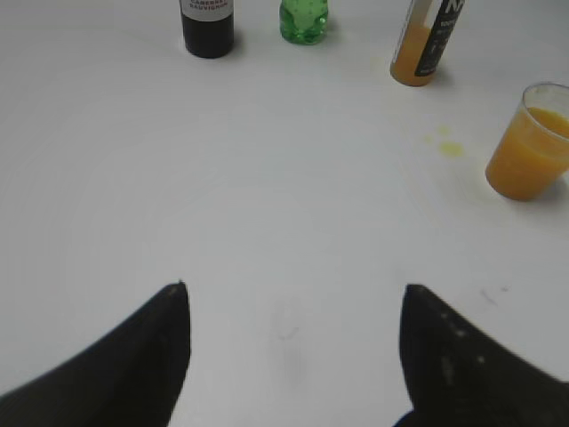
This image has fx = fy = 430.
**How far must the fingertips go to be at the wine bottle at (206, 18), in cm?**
42.3 cm

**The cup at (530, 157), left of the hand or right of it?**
right

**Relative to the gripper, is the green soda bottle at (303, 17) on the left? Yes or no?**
no

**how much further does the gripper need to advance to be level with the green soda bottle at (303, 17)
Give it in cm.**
43.9 cm

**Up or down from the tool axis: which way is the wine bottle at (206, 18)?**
up

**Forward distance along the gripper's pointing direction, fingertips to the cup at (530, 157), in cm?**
24.8 cm

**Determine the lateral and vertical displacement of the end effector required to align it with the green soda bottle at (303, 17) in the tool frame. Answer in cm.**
right 1.4 cm; up 9.3 cm

